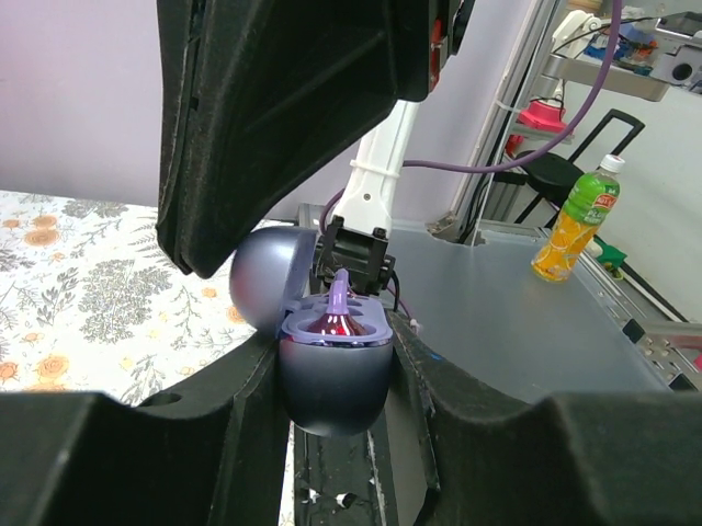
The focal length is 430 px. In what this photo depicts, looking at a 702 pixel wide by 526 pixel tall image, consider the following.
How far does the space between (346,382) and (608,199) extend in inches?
27.34

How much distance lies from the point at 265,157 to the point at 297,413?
64 mm

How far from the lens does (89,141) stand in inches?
26.09

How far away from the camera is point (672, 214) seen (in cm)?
206.8

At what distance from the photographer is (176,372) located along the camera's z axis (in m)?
0.449

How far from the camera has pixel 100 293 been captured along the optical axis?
51.8 centimetres

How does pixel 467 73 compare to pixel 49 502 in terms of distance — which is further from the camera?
pixel 467 73

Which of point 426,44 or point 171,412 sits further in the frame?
point 426,44

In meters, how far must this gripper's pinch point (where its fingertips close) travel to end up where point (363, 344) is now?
0.057

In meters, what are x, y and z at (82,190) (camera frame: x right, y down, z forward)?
(-0.431, -0.128, 0.708)

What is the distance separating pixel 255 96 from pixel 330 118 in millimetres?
35

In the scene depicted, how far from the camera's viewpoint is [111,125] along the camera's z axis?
651 millimetres

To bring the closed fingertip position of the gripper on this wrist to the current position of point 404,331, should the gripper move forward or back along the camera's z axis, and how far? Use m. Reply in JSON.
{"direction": "back", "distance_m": 0.029}

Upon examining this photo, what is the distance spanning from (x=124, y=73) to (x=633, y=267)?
2.488m

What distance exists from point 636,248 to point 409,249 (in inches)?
81.39

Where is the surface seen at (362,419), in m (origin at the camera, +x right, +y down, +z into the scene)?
(0.005, 0.035, 0.098)

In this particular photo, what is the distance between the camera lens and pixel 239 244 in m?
0.107

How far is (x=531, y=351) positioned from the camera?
1.931 feet

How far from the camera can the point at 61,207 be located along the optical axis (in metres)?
0.645

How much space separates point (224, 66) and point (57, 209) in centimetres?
68.1

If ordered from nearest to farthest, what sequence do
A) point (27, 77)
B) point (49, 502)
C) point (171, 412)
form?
point (49, 502) → point (171, 412) → point (27, 77)

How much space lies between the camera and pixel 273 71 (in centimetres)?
10.1

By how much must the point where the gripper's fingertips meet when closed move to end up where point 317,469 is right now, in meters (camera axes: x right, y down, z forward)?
(-0.022, 0.170, 0.247)

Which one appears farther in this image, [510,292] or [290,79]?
[510,292]

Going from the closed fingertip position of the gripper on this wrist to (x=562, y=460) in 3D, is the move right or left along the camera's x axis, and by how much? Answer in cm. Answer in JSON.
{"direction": "right", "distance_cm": 2.0}

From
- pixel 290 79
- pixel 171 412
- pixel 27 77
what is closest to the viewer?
pixel 171 412

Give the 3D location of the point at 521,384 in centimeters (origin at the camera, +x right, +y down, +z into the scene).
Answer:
(22.4, 14.7, 53.5)
